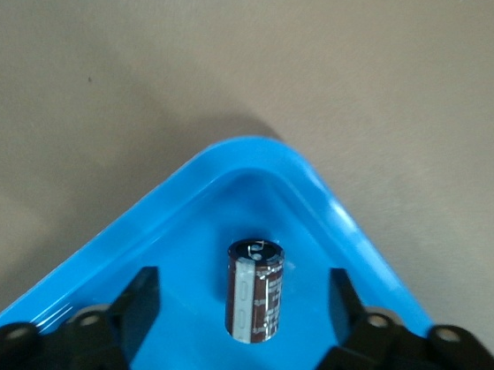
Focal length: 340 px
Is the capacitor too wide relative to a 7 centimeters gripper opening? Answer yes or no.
no
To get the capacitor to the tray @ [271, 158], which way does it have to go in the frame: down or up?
up
